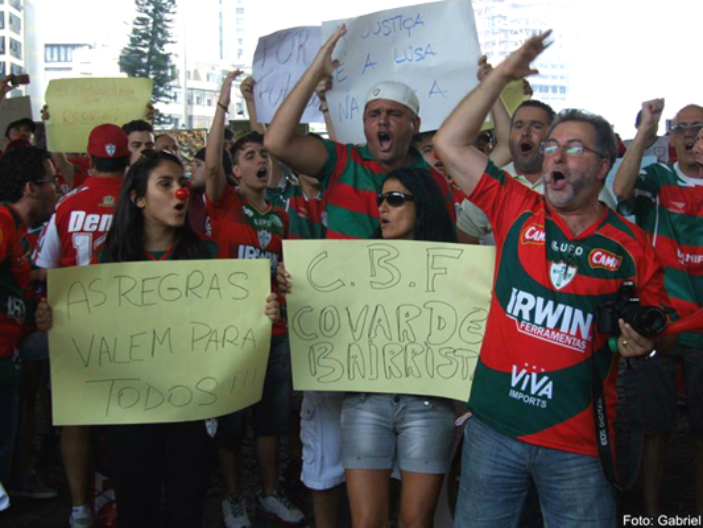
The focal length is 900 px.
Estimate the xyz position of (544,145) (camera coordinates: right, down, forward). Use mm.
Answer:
(687, -421, 3213)

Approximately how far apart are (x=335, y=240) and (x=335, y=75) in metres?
1.50

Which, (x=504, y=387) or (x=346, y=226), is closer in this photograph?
(x=504, y=387)

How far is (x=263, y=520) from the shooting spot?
533 cm

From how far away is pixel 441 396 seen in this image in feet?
12.4

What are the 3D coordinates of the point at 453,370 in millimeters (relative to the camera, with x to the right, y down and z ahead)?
(426, 445, 3782)

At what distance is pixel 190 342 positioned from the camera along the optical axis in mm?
3887

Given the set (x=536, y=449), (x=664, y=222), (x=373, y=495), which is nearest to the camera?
(x=536, y=449)

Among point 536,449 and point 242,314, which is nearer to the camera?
point 536,449

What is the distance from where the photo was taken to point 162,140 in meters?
7.55

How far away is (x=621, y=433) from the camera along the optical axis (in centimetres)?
737

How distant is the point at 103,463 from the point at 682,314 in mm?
3231

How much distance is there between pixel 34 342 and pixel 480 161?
3.04 meters

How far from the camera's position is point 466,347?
3.80m

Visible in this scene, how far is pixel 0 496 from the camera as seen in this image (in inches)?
95.3

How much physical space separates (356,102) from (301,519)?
2.41m

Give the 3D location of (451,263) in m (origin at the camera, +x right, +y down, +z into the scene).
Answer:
(0.42, 0.00, 3.78)

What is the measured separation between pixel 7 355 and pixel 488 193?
2.44 m

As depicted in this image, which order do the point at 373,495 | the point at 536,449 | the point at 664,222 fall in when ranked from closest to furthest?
the point at 536,449
the point at 373,495
the point at 664,222

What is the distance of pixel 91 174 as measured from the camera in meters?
5.36

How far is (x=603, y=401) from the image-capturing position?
9.88 feet

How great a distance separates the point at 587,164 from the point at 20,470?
3.86 m
